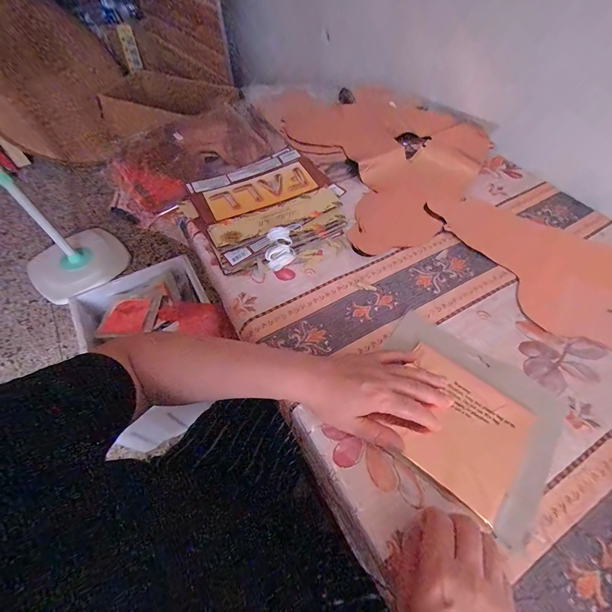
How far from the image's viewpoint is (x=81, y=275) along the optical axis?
3.988ft

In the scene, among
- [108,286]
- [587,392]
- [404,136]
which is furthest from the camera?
[108,286]

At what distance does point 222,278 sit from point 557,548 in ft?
1.496

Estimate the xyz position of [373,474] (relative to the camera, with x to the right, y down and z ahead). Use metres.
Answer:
(0.067, 0.166, 0.295)

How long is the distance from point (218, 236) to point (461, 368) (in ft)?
1.164

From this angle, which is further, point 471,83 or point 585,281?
point 471,83

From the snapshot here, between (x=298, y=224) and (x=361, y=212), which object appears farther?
(x=361, y=212)

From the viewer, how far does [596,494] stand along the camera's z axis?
28.4 centimetres

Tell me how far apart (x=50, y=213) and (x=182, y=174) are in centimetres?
104.5

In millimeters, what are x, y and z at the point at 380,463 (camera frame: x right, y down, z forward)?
(75, 157, 299)

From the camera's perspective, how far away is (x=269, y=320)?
39.0 centimetres

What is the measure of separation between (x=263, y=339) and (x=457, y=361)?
9.28 inches

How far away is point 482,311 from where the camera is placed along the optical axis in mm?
396

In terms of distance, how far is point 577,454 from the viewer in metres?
0.302

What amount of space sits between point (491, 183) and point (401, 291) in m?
0.298

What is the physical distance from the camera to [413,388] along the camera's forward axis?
1.047ft

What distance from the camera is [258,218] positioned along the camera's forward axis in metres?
0.439

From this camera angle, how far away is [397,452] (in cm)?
30.1

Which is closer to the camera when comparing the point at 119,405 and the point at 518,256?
the point at 119,405

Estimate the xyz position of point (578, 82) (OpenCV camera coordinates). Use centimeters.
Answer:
(48.8, -40.1, 53.7)

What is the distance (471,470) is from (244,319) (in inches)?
11.72

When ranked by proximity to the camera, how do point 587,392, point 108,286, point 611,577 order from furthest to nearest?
point 108,286, point 587,392, point 611,577

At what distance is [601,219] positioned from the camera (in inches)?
18.91
